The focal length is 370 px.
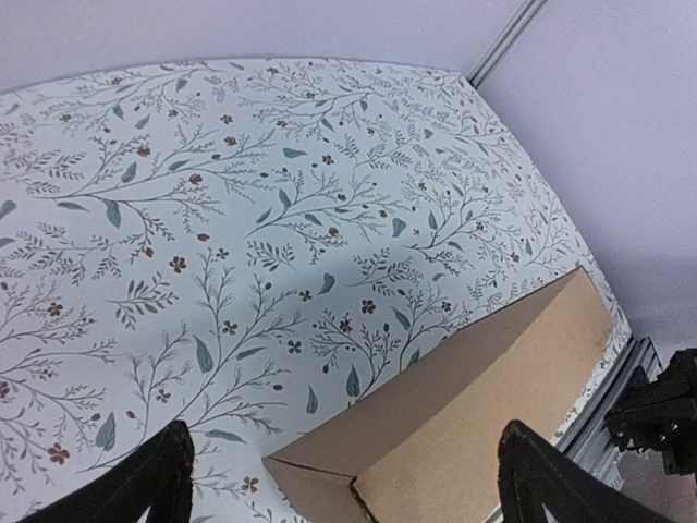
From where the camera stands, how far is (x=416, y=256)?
0.448 metres

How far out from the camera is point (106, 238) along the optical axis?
0.311 metres

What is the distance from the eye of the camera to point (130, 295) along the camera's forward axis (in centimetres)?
29.7

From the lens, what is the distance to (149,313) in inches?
11.72

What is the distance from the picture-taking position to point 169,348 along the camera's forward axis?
291 mm

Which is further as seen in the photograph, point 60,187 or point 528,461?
point 60,187

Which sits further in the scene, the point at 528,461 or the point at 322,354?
the point at 322,354

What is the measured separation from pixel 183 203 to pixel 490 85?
0.784 metres

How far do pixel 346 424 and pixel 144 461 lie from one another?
212 mm

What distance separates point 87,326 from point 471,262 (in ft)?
1.486

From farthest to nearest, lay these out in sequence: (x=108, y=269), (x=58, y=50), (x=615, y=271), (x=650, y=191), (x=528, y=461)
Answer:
(x=615, y=271) → (x=650, y=191) → (x=58, y=50) → (x=108, y=269) → (x=528, y=461)

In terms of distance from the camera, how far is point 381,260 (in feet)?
1.395

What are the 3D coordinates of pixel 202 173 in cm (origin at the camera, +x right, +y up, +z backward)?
(-15.9, 9.2, -38.7)

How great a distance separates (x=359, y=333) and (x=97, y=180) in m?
0.325

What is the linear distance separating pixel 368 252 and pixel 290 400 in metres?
0.189

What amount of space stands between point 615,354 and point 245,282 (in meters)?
0.633

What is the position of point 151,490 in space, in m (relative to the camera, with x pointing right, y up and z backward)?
(-0.045, -0.054, -0.067)

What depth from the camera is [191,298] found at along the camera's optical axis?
320 mm

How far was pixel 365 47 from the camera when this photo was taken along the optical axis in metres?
0.614

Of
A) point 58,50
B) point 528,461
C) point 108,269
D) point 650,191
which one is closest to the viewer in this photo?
point 528,461

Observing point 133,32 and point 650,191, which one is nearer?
point 133,32

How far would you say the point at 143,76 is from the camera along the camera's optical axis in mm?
422

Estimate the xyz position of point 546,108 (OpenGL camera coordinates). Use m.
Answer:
(0.450, 0.330, -0.703)
